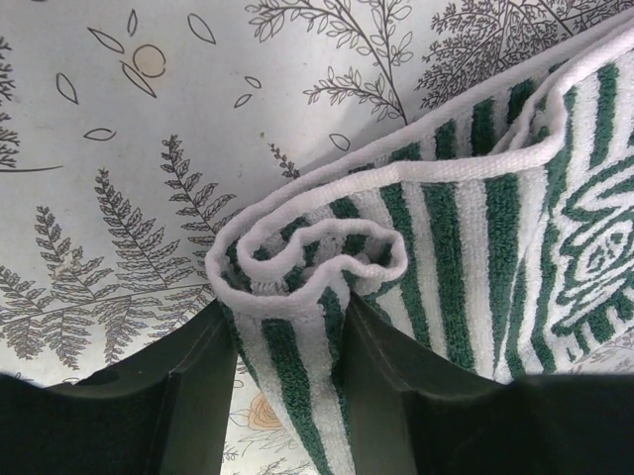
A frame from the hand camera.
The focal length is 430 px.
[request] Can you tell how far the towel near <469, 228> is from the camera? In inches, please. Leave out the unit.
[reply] 5
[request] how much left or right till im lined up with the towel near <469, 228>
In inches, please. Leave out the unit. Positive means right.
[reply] 2
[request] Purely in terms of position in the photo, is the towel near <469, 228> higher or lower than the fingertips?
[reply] higher
